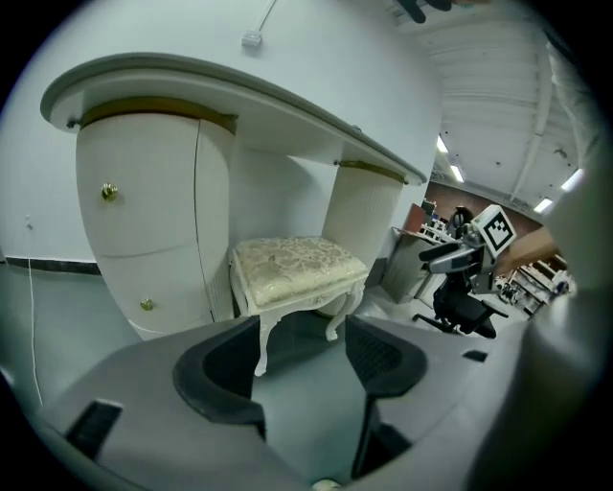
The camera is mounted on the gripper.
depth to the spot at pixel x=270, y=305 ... 26.9 cm
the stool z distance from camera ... 37.4 cm
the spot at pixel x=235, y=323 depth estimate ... 6.4 cm
